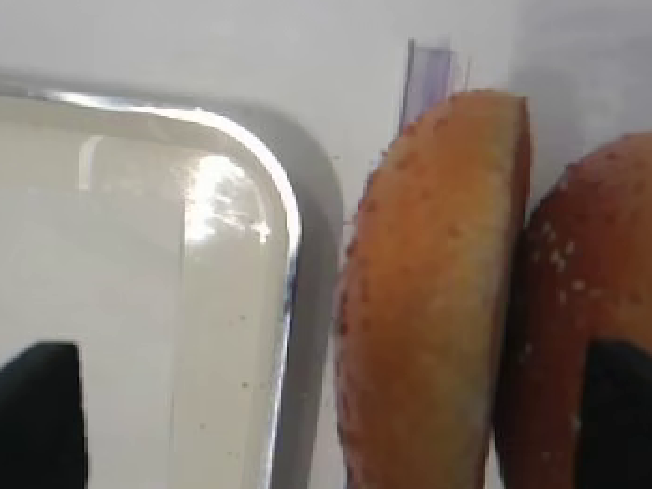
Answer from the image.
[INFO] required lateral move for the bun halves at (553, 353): Right.
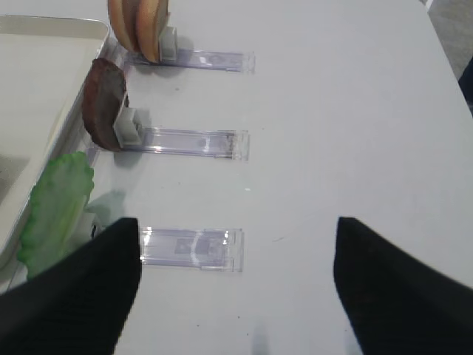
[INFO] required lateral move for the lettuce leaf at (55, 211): Left.
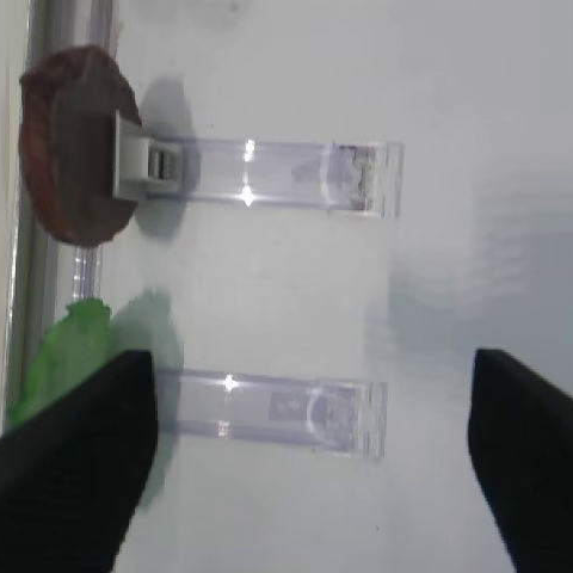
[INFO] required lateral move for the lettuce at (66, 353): Left.
